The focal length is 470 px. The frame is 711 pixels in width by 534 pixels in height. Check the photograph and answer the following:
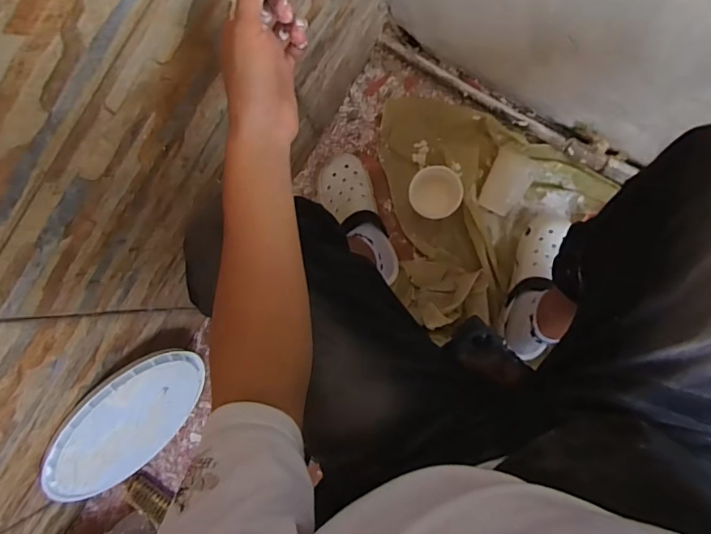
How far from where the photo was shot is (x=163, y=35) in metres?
0.413

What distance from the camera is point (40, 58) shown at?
1.042 feet

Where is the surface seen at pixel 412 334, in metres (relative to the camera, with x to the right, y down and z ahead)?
(0.061, 0.075, 0.527)

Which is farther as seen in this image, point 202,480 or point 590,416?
point 590,416

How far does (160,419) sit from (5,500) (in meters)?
0.257

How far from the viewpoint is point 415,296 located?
92.4cm

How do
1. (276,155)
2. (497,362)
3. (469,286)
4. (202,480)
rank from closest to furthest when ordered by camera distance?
(202,480)
(276,155)
(497,362)
(469,286)

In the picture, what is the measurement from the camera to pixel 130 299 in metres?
0.634

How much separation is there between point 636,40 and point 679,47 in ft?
0.165

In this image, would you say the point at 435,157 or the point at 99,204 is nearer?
the point at 99,204

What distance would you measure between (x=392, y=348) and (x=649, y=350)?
0.239 m

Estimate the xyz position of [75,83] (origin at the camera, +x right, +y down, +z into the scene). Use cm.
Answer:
(-22.1, -14.5, 35.4)

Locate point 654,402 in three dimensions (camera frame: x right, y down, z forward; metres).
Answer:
(0.270, 0.123, 0.452)

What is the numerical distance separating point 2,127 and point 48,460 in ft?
1.815

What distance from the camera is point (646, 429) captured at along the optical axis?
43.1 centimetres

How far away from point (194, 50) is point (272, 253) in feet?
0.813

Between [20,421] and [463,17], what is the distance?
87.4 cm

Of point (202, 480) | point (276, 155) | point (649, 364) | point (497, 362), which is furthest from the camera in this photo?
point (497, 362)

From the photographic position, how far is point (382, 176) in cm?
94.5

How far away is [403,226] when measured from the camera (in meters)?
0.937

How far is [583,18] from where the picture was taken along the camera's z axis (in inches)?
25.44

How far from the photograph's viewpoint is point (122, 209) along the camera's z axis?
0.501 metres

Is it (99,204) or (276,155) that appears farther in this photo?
(99,204)
